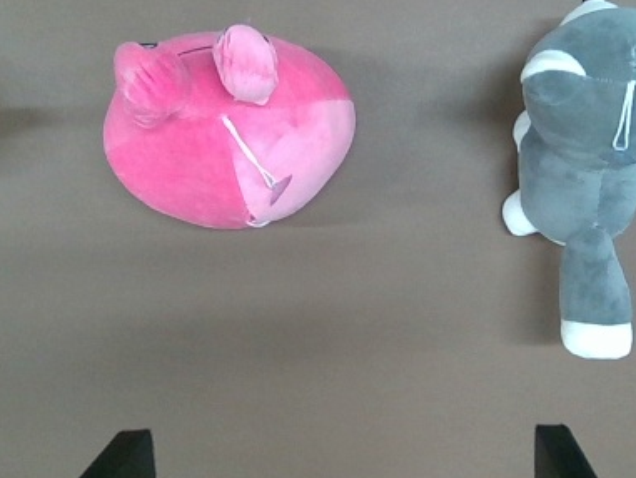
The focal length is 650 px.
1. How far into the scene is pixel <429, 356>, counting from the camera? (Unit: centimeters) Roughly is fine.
59
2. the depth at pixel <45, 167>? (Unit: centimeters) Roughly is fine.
61
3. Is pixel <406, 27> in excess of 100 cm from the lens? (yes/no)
No
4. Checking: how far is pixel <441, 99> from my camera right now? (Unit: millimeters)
556
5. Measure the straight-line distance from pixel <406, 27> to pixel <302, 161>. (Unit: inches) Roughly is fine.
7
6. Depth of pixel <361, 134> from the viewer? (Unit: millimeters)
568
